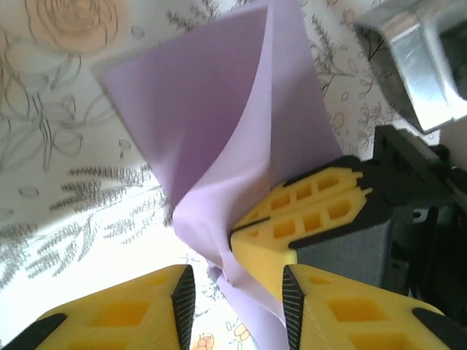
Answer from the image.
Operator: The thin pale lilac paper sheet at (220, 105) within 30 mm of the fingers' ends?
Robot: No.
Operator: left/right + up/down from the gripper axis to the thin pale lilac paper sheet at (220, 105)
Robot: 7 mm to the left / 37 mm up.
